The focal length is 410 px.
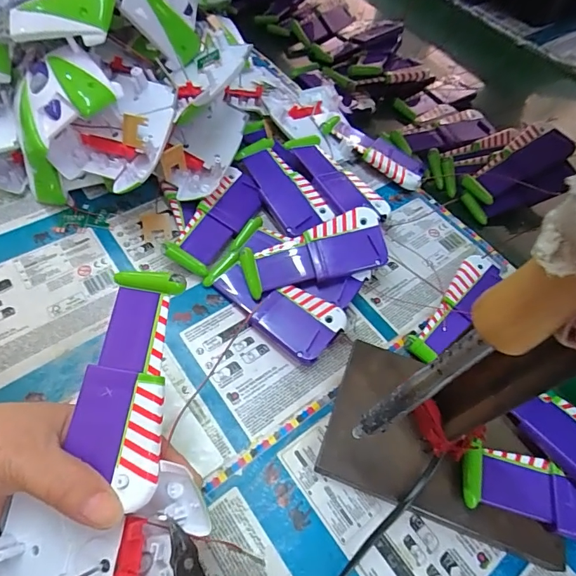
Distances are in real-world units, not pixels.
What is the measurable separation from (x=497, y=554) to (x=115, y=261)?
358mm

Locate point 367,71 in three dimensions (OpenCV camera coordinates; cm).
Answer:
(10.1, -27.4, 52.1)

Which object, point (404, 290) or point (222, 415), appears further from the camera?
point (404, 290)

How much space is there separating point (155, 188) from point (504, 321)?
1.147 feet

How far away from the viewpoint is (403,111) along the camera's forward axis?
21.04 inches

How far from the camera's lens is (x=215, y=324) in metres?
0.34

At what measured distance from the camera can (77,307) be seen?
1.099 feet

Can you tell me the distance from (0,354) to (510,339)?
0.34 metres

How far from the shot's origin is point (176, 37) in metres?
0.39

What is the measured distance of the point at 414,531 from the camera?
266 millimetres

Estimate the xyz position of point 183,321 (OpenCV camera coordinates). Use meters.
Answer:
(-0.085, 0.028, 0.336)

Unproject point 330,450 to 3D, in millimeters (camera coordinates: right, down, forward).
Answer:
(29, 109, 275)

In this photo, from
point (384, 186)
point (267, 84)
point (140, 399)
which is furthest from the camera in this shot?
point (267, 84)

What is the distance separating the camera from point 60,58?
339mm

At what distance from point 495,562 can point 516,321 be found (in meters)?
0.21

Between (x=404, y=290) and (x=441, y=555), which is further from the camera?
(x=404, y=290)

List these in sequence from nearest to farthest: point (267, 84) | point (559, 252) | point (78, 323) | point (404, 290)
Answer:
point (559, 252), point (78, 323), point (404, 290), point (267, 84)

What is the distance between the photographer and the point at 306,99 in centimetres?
48.0

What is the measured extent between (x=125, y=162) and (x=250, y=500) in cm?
28.1

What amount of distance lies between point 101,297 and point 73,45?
207 millimetres

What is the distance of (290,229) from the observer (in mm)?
375

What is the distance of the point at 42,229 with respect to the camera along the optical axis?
1.226ft

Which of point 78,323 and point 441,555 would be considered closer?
point 441,555
